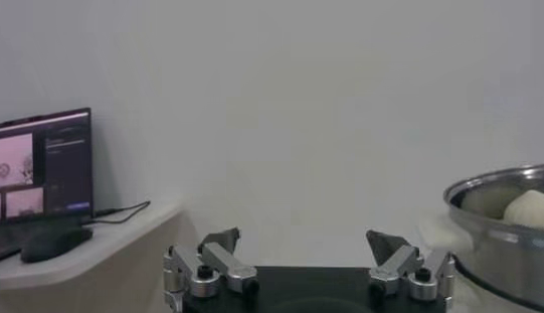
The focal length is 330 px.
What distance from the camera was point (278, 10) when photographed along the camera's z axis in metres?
0.728

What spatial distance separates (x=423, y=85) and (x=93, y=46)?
776mm

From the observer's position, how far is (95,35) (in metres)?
0.818

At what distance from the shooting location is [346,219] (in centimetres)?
72.9

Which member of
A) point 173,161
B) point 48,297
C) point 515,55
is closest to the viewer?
point 515,55

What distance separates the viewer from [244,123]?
2.499ft

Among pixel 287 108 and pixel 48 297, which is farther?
pixel 48 297

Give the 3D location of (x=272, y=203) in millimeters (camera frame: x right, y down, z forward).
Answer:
(1, 108, 760)

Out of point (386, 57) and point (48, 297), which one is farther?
point (48, 297)

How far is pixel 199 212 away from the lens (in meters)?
0.796

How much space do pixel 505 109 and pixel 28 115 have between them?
1.122 m

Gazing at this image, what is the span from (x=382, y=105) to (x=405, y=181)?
0.172m

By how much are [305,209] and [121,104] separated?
0.508m

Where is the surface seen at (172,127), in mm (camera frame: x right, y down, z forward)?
(-234, -69, 797)

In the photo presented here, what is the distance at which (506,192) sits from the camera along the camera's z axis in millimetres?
434

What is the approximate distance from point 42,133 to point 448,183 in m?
0.948

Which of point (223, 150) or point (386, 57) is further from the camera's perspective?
point (223, 150)

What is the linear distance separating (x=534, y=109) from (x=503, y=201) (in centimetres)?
33.6

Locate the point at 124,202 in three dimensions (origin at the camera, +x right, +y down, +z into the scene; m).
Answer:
(-0.361, 0.113, 0.833)

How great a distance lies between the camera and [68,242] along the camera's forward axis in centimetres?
54.4

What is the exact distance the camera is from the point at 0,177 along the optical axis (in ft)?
2.754

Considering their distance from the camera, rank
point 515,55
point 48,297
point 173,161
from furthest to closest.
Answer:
point 48,297 > point 173,161 > point 515,55

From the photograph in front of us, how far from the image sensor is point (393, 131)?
69.8 centimetres
